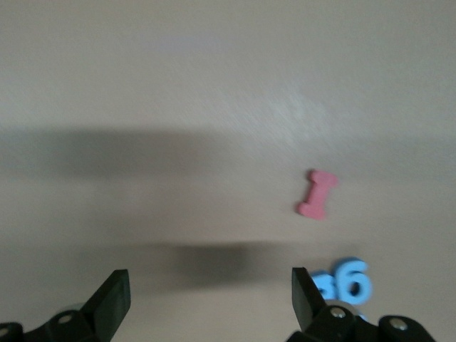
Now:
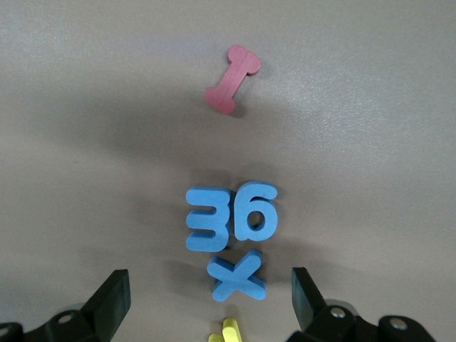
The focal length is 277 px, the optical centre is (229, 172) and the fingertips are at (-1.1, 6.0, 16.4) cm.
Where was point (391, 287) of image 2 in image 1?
out of view
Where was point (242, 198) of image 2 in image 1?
[341, 274]
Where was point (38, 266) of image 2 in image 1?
out of view
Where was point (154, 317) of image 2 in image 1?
out of view
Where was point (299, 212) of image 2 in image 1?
[390, 280]
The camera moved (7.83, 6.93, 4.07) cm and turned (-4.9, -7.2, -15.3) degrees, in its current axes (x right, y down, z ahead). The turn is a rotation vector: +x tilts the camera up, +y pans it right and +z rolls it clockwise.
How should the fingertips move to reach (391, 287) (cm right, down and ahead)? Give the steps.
In image 1: out of view, so can't triangulate
Depth ≈ 15.8 cm
Right of the camera ≈ 9.4 cm
Down from the camera ≈ 6.7 cm
From the fingertips = (right, down, depth) − fingertips = (9.4, 6.7, 15.8) − (-1.1, 6.0, 16.4) = (10.5, 0.7, -0.6) cm
If I closed now, would that point be between the fingertips? no
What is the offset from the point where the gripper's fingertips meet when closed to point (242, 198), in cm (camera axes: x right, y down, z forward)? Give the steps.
In image 1: (341, 274)
Lens distortion: small
Corrected for the turn = (341, 274) rotated by (4.9, 7.2, 15.3) degrees = (350, 284)
Shift in x = 350 − 242 = 108 px
Pixels from centre = 350 − 229 = 121 px
Depth = (focal length × move right − pixels from centre × move ahead) / shift = (277 × 7.83 − 121 × 4.07) / 108 = (2168.91 − 492.47) / 108 = 1676.44 / 108 = 15.5 cm
Right of the camera = (x − centre x) × depth / focal length = (242 − 229) × 15.5 / 277 = 0.7 cm
Down from the camera = (y − centre y) × depth / focal length = (198 − 172) × 15.5 / 277 = 1.5 cm
From the fingertips = (right, down, depth) − fingertips = (0.7, 1.5, 15.5) − (-1.1, 6.0, 16.4) = (1.8, -4.5, -0.9) cm
If I closed now, would that point be between the fingertips? no
